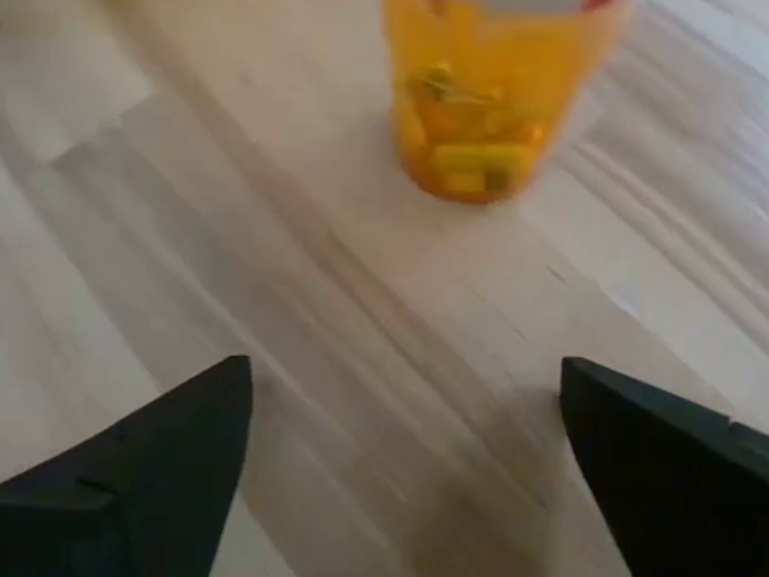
Before approaching the bottle @ (502, 83), how far must I move horizontally and vertically to be lined up?
Correction is 1.3 centimetres right and 5.5 centimetres up.
